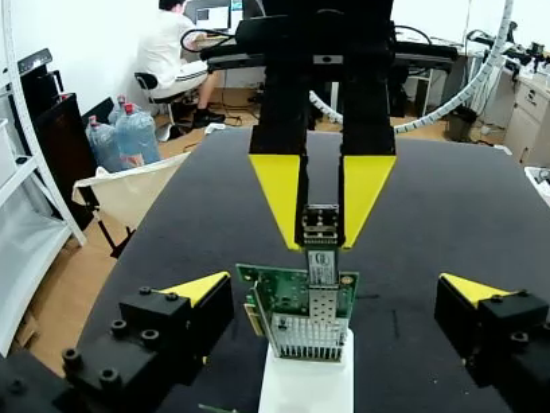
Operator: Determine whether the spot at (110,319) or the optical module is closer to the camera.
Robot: optical module
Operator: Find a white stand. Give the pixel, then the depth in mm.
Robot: (304,396), 208 mm
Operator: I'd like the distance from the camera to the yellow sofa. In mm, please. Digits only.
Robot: Yellow sofa not visible
